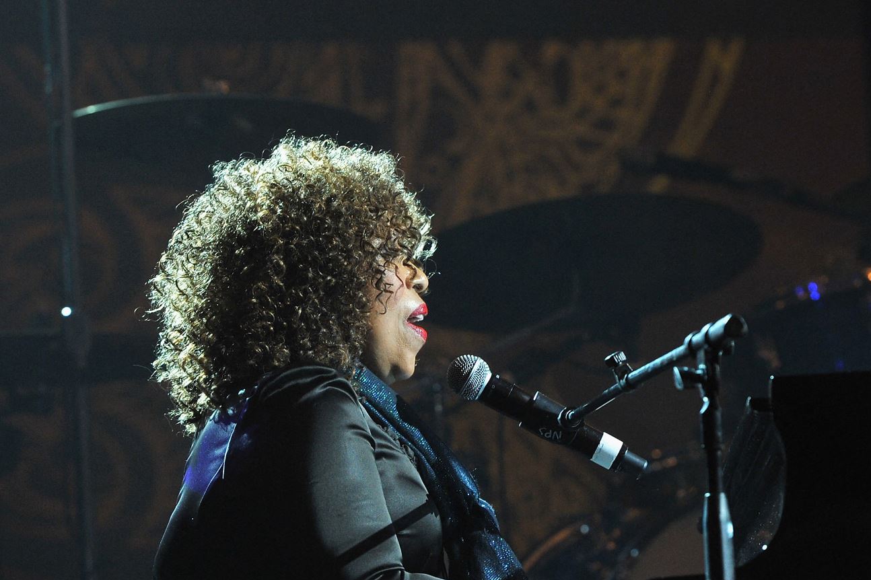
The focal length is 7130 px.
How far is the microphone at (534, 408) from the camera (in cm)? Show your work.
Opposite edges: (449, 366), (647, 465)
True size parallel to the image plane ≈ 26.5 cm
Size in the image = √((647 − 449)² + (465 − 366)²) = 221 px
Depth = focal length × true size ÷ size in the image = 7130 × 26.5 ÷ 221 = 855.0 cm
